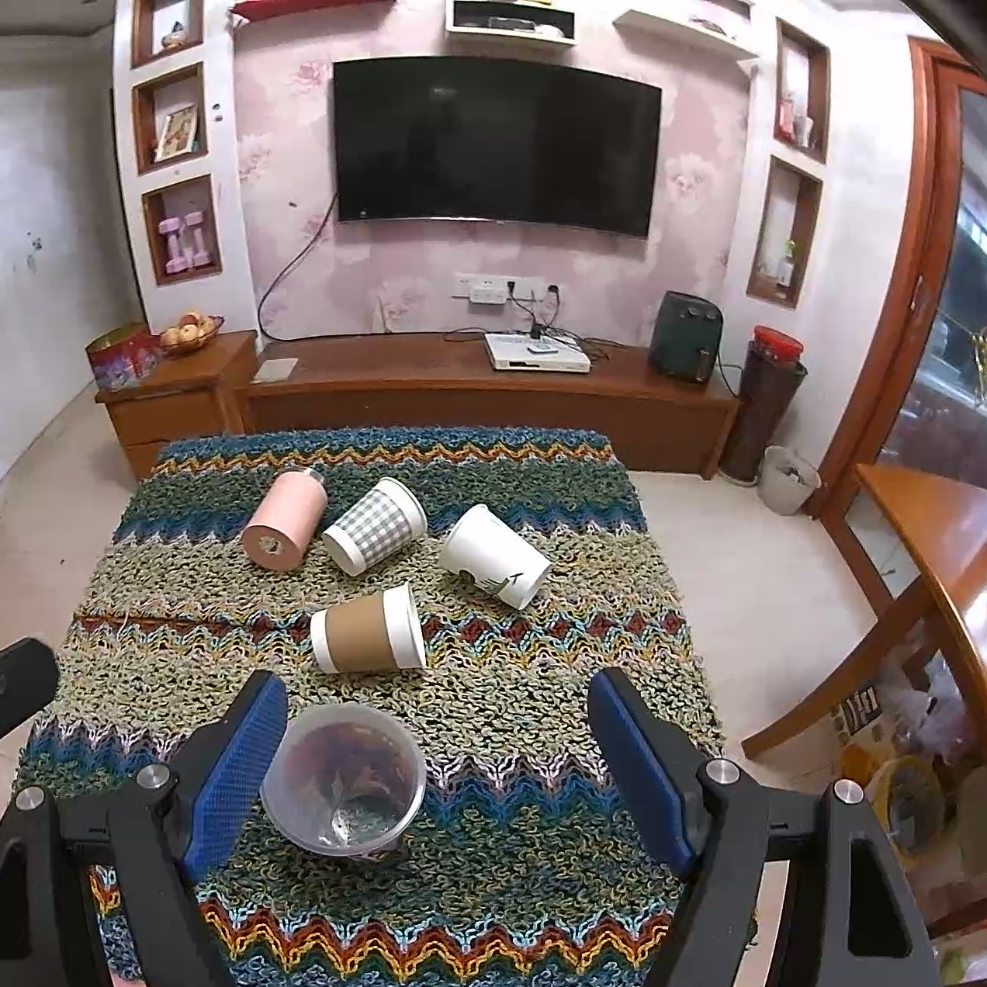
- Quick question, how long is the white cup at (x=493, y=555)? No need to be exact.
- 0.09 meters.
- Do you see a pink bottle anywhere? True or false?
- True.
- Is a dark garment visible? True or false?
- False.
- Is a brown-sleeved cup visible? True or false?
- True.
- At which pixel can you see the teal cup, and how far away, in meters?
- This photo doesn't show any teal cup.
